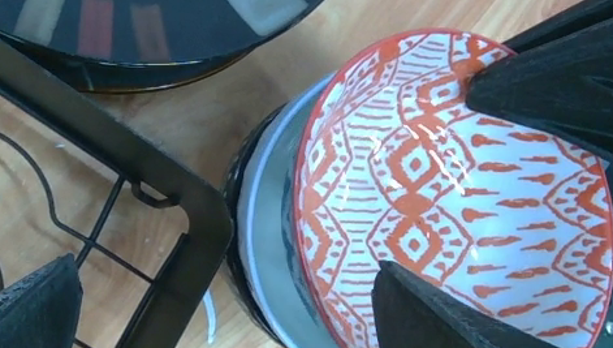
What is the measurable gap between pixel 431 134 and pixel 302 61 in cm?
12.1

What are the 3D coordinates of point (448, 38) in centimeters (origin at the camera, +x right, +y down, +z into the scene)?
(4.4, -4.2, 18.7)

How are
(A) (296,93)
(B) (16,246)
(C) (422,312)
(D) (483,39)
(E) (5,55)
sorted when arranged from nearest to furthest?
(C) (422,312)
(E) (5,55)
(D) (483,39)
(B) (16,246)
(A) (296,93)

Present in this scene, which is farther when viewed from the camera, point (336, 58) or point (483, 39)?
point (336, 58)

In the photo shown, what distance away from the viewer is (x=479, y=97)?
191 millimetres

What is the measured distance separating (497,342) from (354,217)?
0.085m

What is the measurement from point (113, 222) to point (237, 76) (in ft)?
0.304

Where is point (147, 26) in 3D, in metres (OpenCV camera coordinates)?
(-0.058, -0.053, 0.201)

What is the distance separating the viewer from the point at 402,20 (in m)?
0.328

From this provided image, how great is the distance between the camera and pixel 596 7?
17.8cm

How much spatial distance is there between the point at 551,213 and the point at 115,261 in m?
0.171

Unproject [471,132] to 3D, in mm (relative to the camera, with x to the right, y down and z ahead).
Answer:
(53, -13, 195)

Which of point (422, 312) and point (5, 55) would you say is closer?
point (422, 312)

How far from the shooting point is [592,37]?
17.0cm

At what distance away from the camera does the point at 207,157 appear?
0.265 meters

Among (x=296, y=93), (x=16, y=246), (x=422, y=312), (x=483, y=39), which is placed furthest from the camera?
(x=296, y=93)

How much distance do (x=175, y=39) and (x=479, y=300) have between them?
0.454 feet

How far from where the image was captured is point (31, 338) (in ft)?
0.337

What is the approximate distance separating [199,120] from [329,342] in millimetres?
131

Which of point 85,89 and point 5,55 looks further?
point 85,89

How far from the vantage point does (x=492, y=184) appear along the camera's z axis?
19.5 cm

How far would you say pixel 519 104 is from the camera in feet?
0.621

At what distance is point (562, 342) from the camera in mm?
184
